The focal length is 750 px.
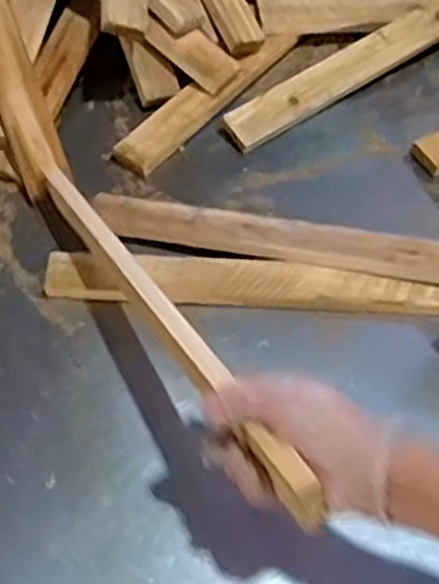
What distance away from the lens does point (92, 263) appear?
30.98 inches

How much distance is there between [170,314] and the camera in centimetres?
60.8

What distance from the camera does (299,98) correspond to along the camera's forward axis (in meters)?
0.94

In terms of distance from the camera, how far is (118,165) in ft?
2.97

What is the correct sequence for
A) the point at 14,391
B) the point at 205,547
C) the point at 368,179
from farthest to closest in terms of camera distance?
the point at 368,179 > the point at 14,391 > the point at 205,547

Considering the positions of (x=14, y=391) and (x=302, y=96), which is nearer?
(x=14, y=391)

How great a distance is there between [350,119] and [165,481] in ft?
1.73

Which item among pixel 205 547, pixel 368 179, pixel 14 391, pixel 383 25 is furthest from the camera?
pixel 383 25

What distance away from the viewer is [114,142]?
2.998 ft

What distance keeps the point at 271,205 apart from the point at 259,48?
9.63 inches

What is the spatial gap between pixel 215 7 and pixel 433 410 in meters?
0.58

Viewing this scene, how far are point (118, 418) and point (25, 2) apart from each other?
55.8 centimetres

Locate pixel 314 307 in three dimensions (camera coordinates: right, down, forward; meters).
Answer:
(0.098, 0.016, 0.773)

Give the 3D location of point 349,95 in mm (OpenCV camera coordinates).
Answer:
(167, -252, 975)

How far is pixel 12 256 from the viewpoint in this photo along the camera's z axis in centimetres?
82.7

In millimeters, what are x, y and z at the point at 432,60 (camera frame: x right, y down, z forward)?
(289, -313, 1024)

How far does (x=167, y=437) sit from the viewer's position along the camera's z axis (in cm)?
69.1

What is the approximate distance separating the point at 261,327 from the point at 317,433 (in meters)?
0.27

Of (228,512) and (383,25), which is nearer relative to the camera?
(228,512)

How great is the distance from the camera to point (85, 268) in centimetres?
78.4

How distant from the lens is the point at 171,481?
2.175 feet

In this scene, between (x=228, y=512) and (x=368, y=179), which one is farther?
(x=368, y=179)

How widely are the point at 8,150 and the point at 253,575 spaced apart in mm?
550
